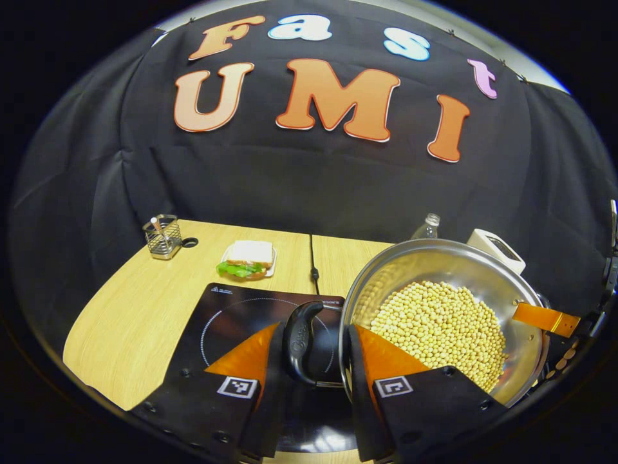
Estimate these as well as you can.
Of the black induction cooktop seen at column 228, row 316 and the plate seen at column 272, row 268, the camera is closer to the black induction cooktop.
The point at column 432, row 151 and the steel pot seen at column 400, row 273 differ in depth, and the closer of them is the steel pot seen at column 400, row 273.
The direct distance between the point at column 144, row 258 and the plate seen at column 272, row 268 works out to 36.8 cm.
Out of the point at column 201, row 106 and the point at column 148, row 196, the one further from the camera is the point at column 148, row 196.
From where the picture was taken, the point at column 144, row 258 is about 42.7 cm away.
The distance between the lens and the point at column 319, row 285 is 45.5 cm.
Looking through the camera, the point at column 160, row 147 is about 58.3 cm away.
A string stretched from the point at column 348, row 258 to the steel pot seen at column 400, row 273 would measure 35.2 cm.
